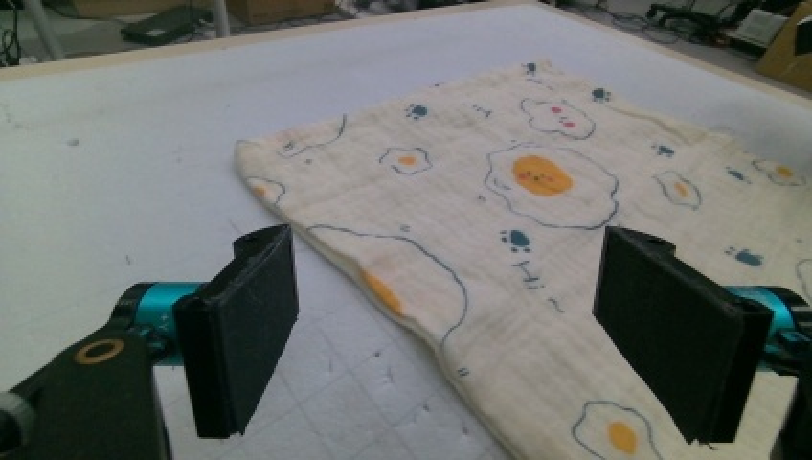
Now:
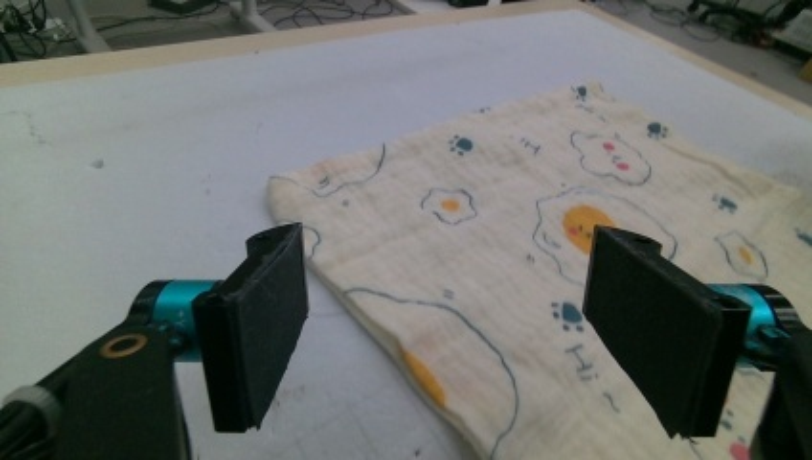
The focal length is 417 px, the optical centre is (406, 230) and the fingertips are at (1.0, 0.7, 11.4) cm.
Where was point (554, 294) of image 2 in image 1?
[503, 224]
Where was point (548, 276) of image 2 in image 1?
[498, 212]
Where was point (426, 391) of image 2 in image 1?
[384, 304]
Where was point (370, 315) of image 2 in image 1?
[331, 246]
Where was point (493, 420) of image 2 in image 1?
[444, 318]
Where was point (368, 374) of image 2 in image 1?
[331, 295]
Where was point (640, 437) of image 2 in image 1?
[581, 331]
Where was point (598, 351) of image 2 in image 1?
[543, 268]
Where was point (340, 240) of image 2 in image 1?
[303, 190]
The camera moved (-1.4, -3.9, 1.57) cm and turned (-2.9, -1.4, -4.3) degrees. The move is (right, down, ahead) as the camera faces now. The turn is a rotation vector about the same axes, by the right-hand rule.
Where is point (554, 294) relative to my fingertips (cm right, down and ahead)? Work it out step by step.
Same point in image 1: (503, 224)
Lens distortion: small
With the camera's turn undone = (503, 224) rotated by (2.9, 1.4, 4.3) degrees = (515, 211)
Shift in y = 211 − 294 = -83 px
Pixels from centre = 211 − 230 = -19 px
Depth = (focal length × move down − pixels from centre × move ahead) / shift = (417 × (-3.9) − (-19) × 1.57) / (-83) = (-1626.3 − (-29.83)) / (-83) = -1596.47 / (-83) = 19.2 cm
Right of the camera = (x − centre x) × depth / focal length = (554 − 406) × 19.2 / 417 = 6.8 cm
Down from the camera = (y − centre y) × depth / focal length = (294 − 230) × 19.2 / 417 = 2.9 cm
Offset = (right, down, depth) − fingertips = (6.8, 2.9, 19.2) − (1.0, 0.7, 11.4) = (5.8, 2.2, 7.8) cm
If I closed now, would that point be between the fingertips? no
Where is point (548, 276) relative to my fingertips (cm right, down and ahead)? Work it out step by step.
Same point in image 1: (498, 212)
Lens distortion: small
With the camera's turn undone = (498, 212) rotated by (2.9, 1.4, 4.3) degrees = (511, 198)
Shift in y = 198 − 276 = -78 px
Pixels from centre = 198 − 230 = -32 px
Depth = (focal length × move down − pixels from centre × move ahead) / shift = (417 × (-3.9) − (-32) × 1.57) / (-78) = (-1626.3 − (-50.24)) / (-78) = -1576.06 / (-78) = 20.2 cm
Right of the camera = (x − centre x) × depth / focal length = (548 − 406) × 20.2 / 417 = 6.9 cm
Down from the camera = (y − centre y) × depth / focal length = (276 − 230) × 20.2 / 417 = 2.2 cm
Offset = (right, down, depth) − fingertips = (6.9, 2.2, 20.2) − (1.0, 0.7, 11.4) = (5.9, 1.5, 8.8) cm
If I closed now, would that point be between the fingertips? no
